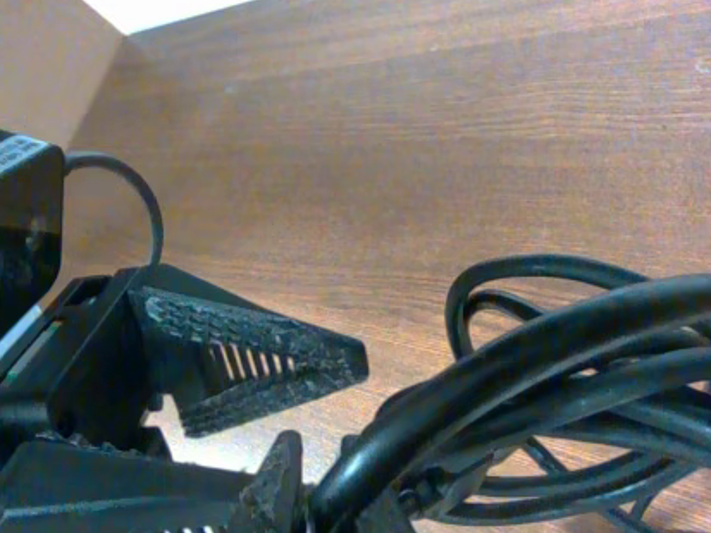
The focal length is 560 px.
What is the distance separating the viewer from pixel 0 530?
0.11 m

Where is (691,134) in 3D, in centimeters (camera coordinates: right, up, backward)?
(23.2, 9.1, -39.4)

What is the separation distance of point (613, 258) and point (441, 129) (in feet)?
0.65

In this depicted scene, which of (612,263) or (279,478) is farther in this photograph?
(612,263)

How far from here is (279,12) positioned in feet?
2.42

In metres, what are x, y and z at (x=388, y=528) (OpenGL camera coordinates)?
(0.004, -0.029, -0.063)

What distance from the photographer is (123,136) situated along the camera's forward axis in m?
0.83

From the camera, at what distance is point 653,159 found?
40.1 centimetres

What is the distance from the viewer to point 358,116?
1.896ft

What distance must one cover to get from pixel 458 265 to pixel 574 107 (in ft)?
0.52

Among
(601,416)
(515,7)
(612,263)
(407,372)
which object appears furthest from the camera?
(515,7)

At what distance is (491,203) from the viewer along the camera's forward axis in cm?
45.5

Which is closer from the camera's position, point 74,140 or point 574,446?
point 574,446

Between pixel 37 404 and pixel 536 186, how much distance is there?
38.9cm

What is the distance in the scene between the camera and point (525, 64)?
1.615 ft

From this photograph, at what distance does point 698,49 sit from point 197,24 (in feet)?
2.29

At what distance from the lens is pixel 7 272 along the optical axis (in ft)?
0.41

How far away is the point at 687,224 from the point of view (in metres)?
0.37

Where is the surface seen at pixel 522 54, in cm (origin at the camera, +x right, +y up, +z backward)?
(14.8, 18.9, -49.8)

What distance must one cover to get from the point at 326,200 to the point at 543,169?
20.8cm

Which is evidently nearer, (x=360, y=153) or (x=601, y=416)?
(x=601, y=416)

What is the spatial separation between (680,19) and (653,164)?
0.13 metres

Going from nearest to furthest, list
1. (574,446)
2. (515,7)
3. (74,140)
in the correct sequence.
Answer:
(574,446), (515,7), (74,140)
